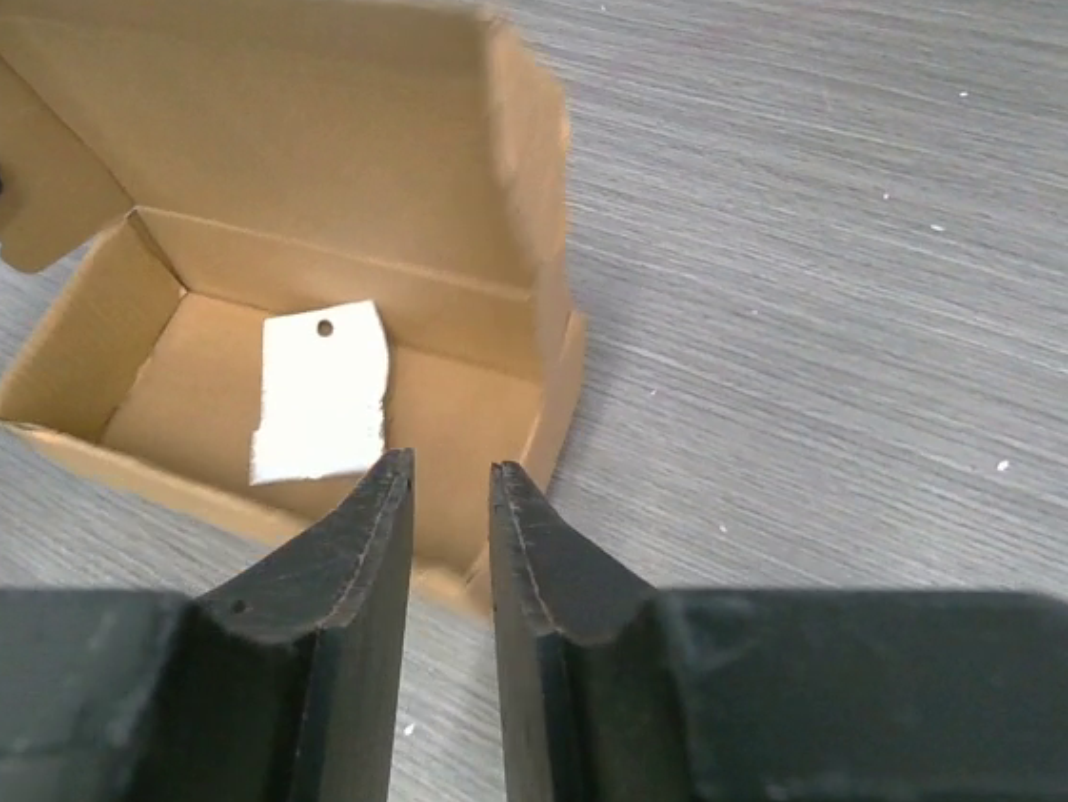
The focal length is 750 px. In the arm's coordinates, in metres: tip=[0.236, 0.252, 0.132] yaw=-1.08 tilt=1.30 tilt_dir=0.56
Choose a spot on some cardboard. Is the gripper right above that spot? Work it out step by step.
Cardboard: at (261, 149)
Spot straight below the gripper: (527, 576)
Offset right in the image ≈ -0.057 m
Offset up in the image ≈ 0.101 m
Image right, in the arm's axes = (cos(yaw), sin(yaw)) = (cos(-1.08), sin(-1.08)) = (0.471, -0.882)
Image up, in the arm's axes = (-sin(yaw), cos(yaw)) = (0.882, 0.471)
Move = offset right × image right + offset up × image up = -0.057 × (0.471, -0.882) + 0.101 × (0.882, 0.471) = (0.062, 0.098) m
Goal = tip + move = (0.236, 0.252) + (0.062, 0.098) = (0.298, 0.350) m
Length of the move = √(0.062² + 0.098²) = 0.116 m
Lined up (within 0.02 m)? 0.116 ≥ 0.02, so no
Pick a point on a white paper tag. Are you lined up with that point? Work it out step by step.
White paper tag: at (326, 376)
Spot straight below the gripper: (527, 576)
Offset right in the image ≈ -0.072 m
Offset up in the image ≈ 0.074 m
Image right, in the arm's axes = (cos(yaw), sin(yaw)) = (cos(-1.08), sin(-1.08)) = (0.471, -0.882)
Image up, in the arm's axes = (-sin(yaw), cos(yaw)) = (0.882, 0.471)
Move = offset right × image right + offset up × image up = -0.072 × (0.471, -0.882) + 0.074 × (0.882, 0.471) = (0.031, 0.098) m
Goal = tip + move = (0.236, 0.252) + (0.031, 0.098) = (0.267, 0.350) m
Length of the move = √(0.031² + 0.098²) = 0.103 m
Lined up (within 0.02 m)? 0.103 ≥ 0.02, so no
